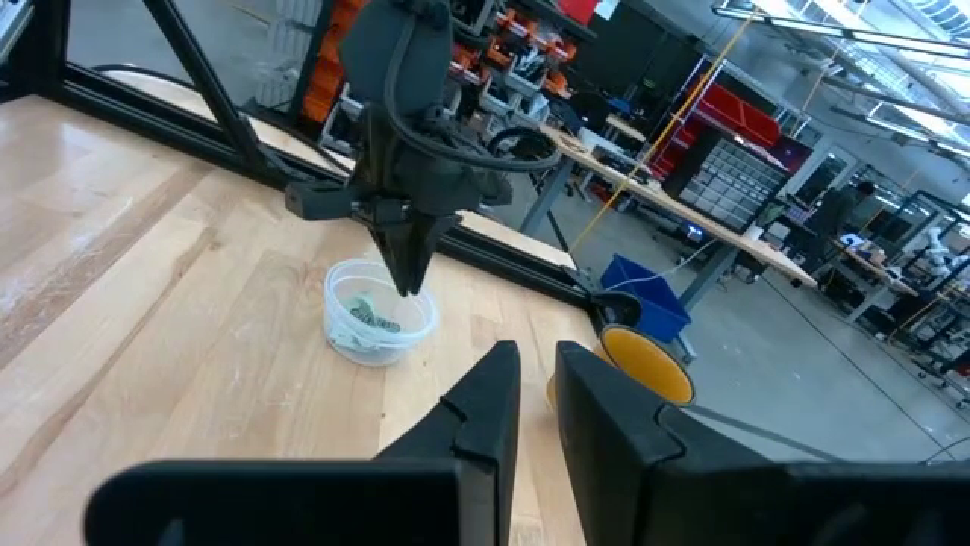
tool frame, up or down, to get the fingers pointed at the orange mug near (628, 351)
down
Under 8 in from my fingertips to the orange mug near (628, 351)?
no
